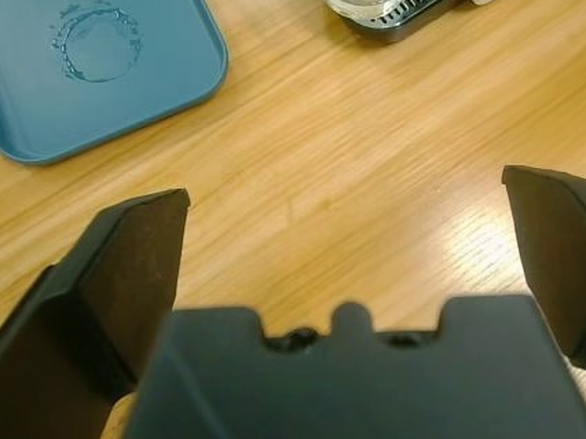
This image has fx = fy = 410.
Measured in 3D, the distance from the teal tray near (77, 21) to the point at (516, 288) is 37.0cm.
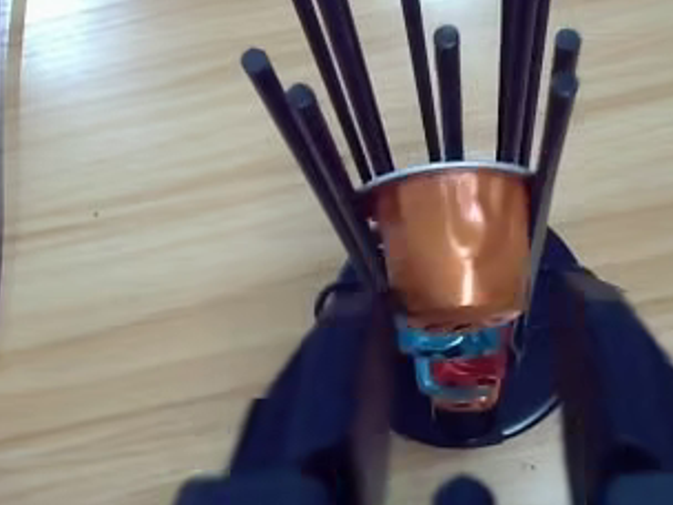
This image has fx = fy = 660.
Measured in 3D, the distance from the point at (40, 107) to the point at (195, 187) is 9.0cm.
